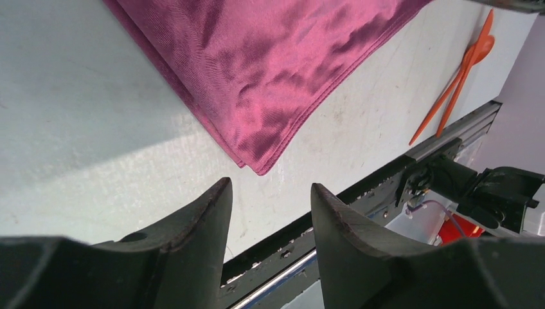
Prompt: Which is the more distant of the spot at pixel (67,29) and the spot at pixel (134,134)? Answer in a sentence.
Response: The spot at pixel (134,134), it's more distant.

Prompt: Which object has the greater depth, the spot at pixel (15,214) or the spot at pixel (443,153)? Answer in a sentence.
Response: It's the spot at pixel (443,153).

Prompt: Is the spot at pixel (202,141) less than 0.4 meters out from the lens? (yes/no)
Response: Yes

